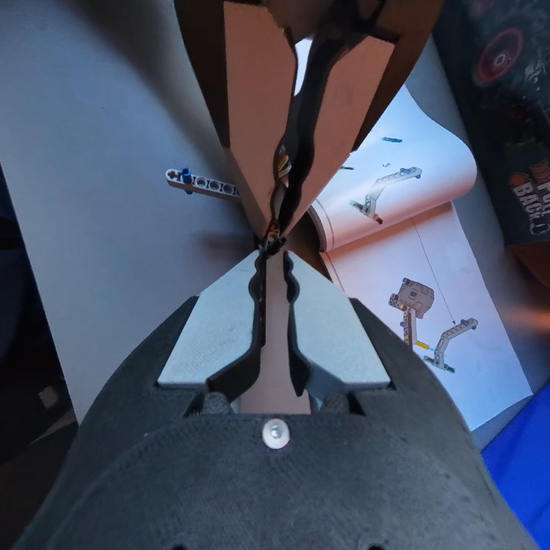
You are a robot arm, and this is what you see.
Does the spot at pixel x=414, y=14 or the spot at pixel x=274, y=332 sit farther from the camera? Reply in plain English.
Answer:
Comparing the spot at pixel x=274, y=332 and the spot at pixel x=414, y=14, the more distant object is the spot at pixel x=274, y=332.
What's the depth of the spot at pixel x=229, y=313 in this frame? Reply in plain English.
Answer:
In camera coordinates, the spot at pixel x=229, y=313 has a depth of 0.087 metres.
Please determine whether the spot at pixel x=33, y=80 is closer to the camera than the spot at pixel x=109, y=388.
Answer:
No
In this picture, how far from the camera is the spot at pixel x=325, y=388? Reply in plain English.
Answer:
The spot at pixel x=325, y=388 has a depth from the camera of 0.067 metres.
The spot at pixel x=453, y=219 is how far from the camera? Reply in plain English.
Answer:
By my estimate, the spot at pixel x=453, y=219 is 0.203 metres from the camera.
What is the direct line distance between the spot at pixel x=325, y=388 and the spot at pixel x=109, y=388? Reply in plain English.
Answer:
The distance of the spot at pixel x=325, y=388 from the spot at pixel x=109, y=388 is about 0.059 metres.
